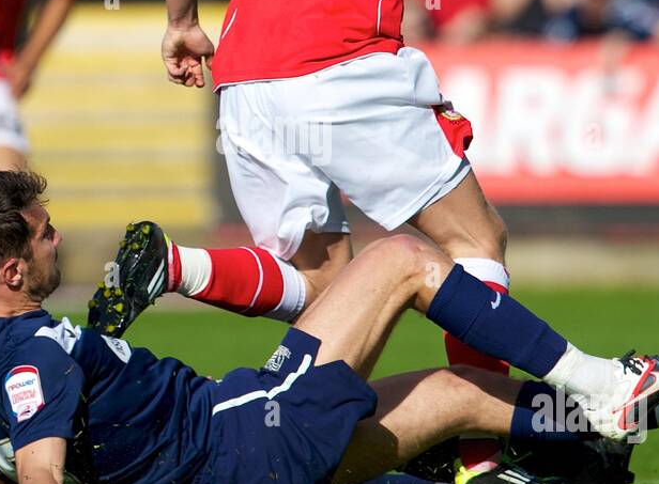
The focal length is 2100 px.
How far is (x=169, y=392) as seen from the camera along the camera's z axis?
5.41 meters

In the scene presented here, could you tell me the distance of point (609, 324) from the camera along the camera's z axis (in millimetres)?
12864

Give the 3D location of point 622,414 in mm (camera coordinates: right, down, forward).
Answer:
(764, 450, 5516)

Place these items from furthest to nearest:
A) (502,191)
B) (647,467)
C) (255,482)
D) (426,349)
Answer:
(502,191), (426,349), (647,467), (255,482)

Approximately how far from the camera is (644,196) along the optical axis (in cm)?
1574

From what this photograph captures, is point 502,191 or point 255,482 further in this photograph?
point 502,191

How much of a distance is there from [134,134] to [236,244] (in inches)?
88.0

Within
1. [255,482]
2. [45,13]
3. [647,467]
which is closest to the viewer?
[255,482]

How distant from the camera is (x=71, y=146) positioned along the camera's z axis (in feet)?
57.5

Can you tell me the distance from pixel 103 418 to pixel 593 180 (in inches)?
423

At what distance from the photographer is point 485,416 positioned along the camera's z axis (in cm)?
568

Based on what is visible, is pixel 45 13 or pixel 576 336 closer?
pixel 45 13

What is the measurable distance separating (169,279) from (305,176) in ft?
1.87

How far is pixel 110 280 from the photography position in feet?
19.3

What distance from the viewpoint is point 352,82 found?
6.13 metres

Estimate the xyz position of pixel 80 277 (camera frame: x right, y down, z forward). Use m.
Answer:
(-1.96, 0.28, 16.48)

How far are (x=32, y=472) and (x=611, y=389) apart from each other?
1.53m

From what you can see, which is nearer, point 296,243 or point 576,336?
point 296,243

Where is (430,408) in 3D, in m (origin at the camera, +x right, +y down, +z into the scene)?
(0.27, 0.45, 5.65)

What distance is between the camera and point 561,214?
1579cm

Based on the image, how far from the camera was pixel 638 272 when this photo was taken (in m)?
16.0

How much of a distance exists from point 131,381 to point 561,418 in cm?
120

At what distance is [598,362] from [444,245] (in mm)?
828
